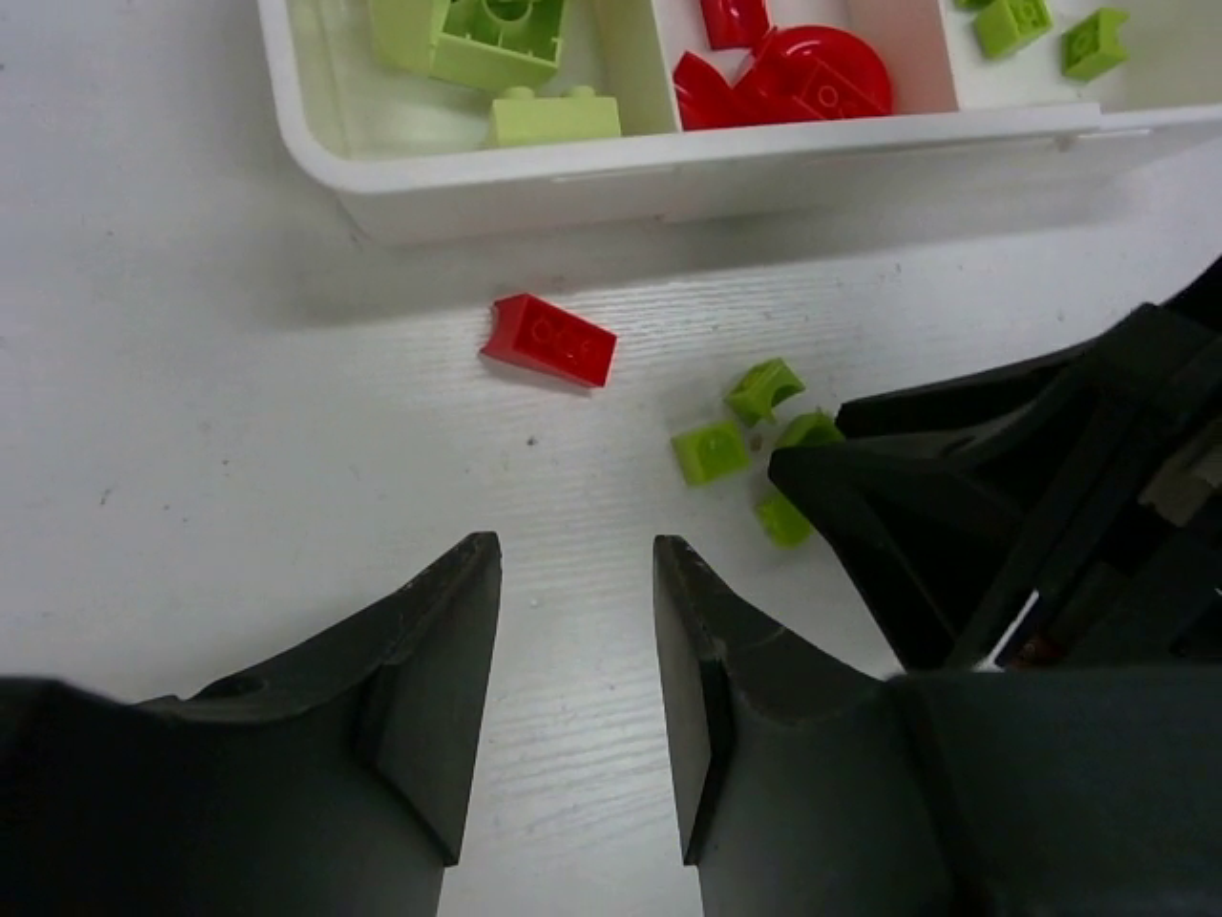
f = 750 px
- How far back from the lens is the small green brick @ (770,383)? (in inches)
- I'd estimate 8.6 in.
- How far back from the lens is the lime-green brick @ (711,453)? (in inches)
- I'd estimate 8.7 in.
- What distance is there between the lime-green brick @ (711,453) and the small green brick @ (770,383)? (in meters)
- The distance is about 0.027 m.
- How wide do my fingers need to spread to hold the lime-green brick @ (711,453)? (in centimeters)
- Maybe 2.0 cm.
